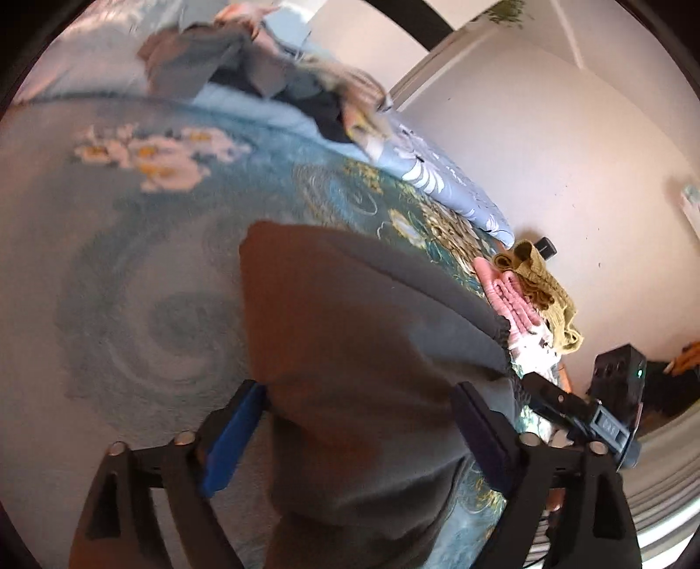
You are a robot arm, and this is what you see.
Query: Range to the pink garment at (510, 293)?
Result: 18.5 in
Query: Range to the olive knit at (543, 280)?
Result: 16.3 in
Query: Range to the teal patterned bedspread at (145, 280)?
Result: 5.3 in
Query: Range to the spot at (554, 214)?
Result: 61.4 in
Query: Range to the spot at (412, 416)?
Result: 4.3 in
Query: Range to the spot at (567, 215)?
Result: 58.1 in
